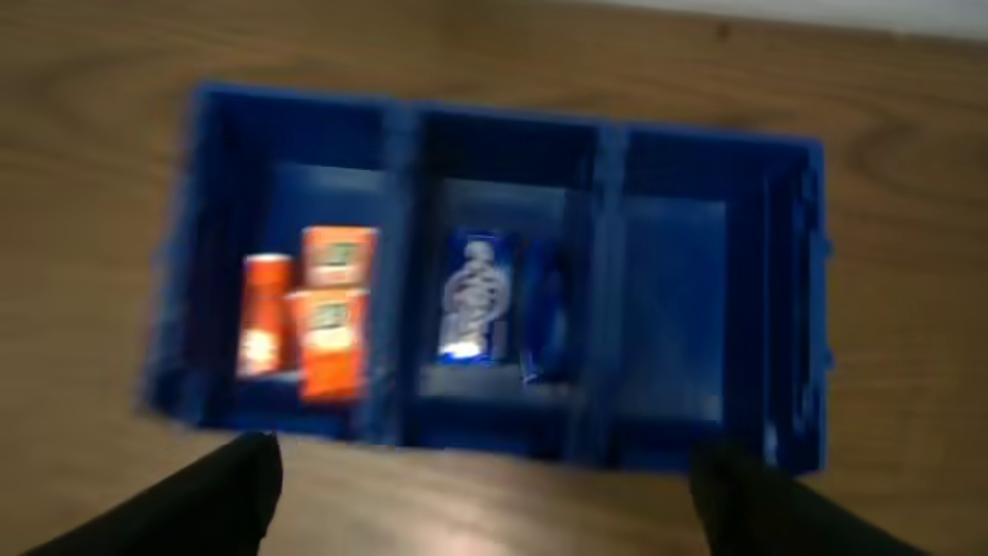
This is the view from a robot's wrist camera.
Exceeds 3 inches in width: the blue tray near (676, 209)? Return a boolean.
True

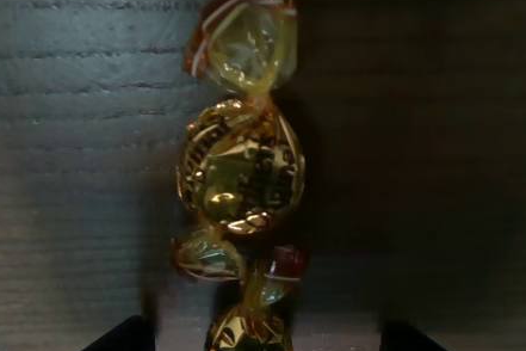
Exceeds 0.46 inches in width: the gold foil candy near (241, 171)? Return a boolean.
True

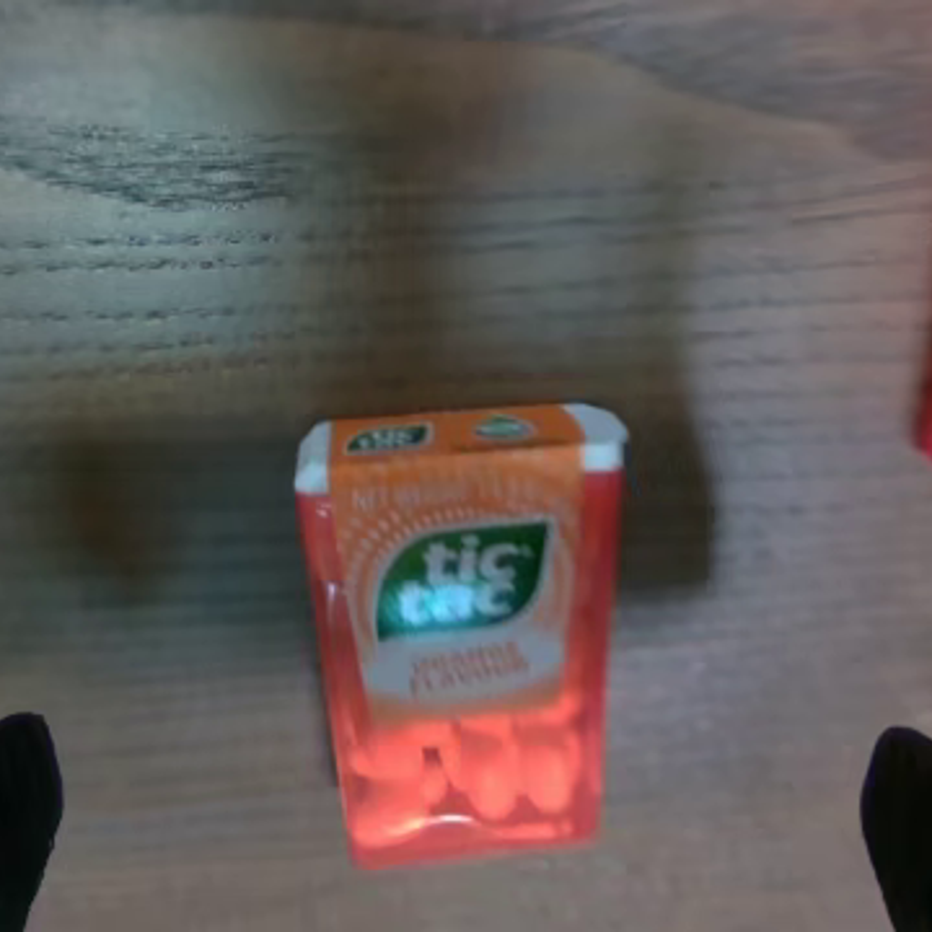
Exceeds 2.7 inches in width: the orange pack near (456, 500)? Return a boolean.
False

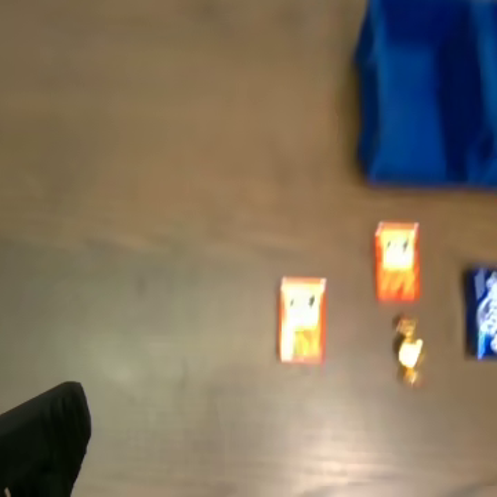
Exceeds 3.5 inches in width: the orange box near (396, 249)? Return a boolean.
False

